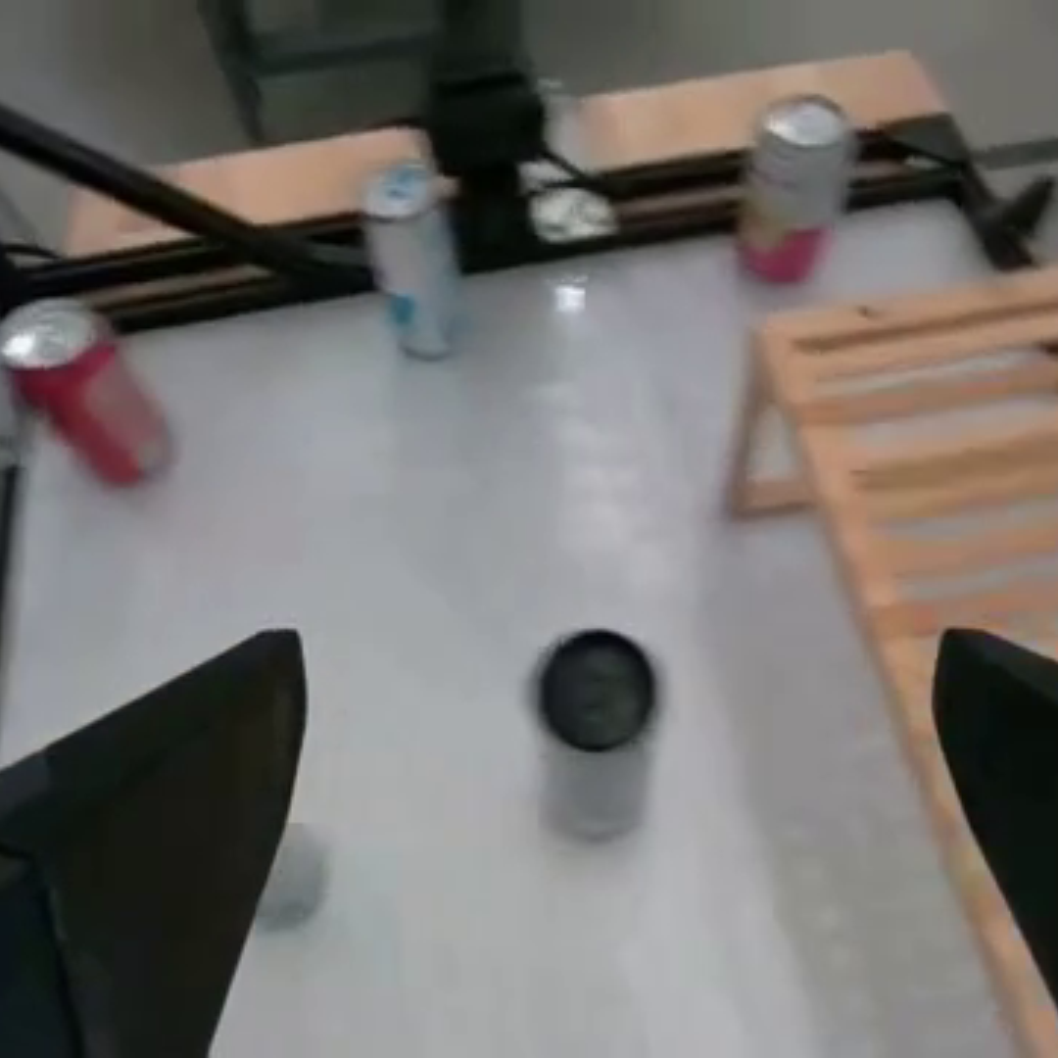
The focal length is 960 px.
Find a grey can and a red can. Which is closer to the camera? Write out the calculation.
Grey can: pixel (601, 706), depth ≈ 39.6 cm
Red can: pixel (57, 348), depth ≈ 55.4 cm
Compare the depths: 39.6 < 55.4
Closer to the camera: grey can
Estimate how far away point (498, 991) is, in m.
0.48
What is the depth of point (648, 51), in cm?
211.7
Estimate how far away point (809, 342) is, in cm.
47.8
